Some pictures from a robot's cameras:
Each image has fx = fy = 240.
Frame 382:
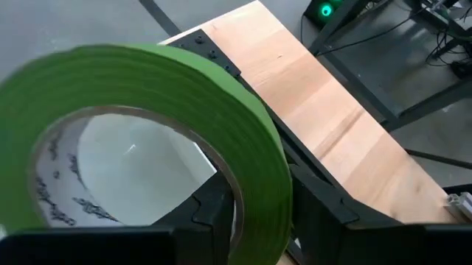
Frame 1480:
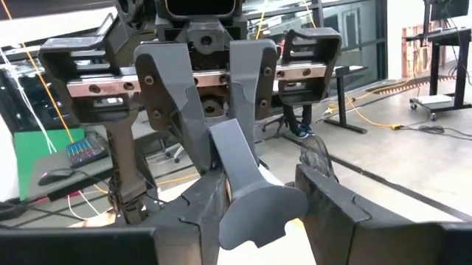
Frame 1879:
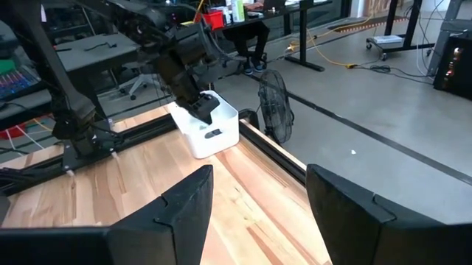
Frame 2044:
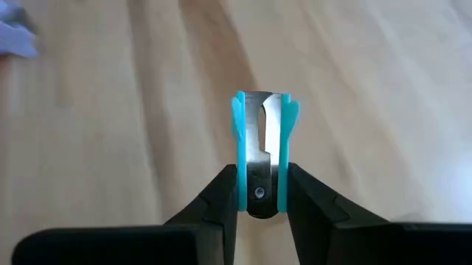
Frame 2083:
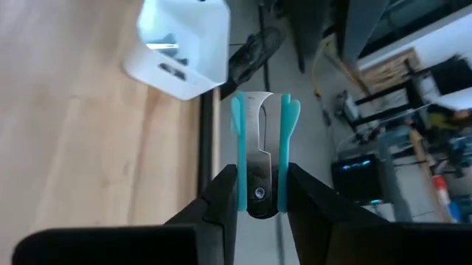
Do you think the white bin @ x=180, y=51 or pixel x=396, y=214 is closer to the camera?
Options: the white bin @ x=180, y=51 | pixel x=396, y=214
the white bin @ x=180, y=51

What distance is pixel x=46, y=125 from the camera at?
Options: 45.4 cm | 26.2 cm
26.2 cm

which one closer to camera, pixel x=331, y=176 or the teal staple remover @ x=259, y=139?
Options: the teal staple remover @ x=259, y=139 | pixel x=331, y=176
the teal staple remover @ x=259, y=139

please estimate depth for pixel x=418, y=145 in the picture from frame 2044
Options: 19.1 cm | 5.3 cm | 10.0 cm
19.1 cm

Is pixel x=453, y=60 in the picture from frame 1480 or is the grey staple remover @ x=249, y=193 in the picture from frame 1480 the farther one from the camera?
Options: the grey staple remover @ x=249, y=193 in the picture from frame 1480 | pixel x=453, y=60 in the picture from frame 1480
pixel x=453, y=60 in the picture from frame 1480

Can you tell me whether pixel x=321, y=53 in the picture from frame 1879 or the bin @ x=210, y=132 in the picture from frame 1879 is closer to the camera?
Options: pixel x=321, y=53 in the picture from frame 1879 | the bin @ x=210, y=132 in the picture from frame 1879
the bin @ x=210, y=132 in the picture from frame 1879

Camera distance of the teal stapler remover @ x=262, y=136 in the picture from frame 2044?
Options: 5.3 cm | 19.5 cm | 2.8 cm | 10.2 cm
10.2 cm

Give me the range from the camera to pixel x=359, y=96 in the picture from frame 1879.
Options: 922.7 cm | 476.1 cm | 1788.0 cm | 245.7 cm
245.7 cm

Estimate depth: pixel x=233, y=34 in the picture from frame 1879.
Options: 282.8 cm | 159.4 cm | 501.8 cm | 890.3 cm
282.8 cm

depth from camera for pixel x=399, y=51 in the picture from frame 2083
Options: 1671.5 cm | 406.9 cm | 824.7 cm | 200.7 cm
406.9 cm

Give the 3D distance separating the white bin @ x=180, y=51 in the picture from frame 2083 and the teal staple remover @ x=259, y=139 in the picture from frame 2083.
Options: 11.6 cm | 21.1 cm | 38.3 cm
38.3 cm

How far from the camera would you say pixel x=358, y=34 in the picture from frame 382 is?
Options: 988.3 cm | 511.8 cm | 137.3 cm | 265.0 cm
137.3 cm

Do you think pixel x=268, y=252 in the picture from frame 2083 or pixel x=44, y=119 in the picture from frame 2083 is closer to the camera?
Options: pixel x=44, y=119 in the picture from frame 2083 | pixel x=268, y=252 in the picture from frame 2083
pixel x=44, y=119 in the picture from frame 2083

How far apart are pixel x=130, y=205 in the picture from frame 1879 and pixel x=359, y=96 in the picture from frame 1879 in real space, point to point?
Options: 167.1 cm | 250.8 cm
250.8 cm

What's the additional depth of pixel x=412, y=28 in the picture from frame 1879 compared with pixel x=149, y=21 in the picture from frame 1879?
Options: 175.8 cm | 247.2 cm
247.2 cm

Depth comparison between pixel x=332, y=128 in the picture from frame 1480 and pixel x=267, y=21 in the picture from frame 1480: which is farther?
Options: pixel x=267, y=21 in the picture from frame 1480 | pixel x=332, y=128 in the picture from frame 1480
pixel x=267, y=21 in the picture from frame 1480

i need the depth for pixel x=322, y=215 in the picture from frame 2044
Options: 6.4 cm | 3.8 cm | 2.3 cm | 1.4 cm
6.4 cm

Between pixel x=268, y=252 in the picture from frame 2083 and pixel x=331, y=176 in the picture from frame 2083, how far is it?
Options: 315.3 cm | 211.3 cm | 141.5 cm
141.5 cm

